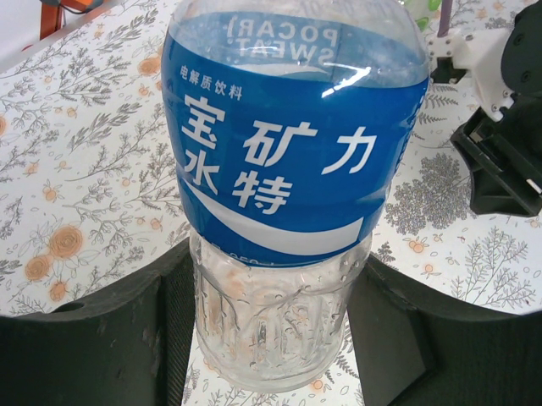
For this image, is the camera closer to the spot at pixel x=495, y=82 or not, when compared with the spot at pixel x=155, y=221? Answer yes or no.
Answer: yes
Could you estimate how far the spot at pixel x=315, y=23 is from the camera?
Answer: 0.065 m
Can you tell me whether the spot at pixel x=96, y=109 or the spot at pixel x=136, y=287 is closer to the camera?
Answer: the spot at pixel x=136, y=287
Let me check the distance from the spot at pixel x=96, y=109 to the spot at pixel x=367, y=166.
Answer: 0.464 m
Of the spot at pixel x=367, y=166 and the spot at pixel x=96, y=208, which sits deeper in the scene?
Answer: the spot at pixel x=96, y=208
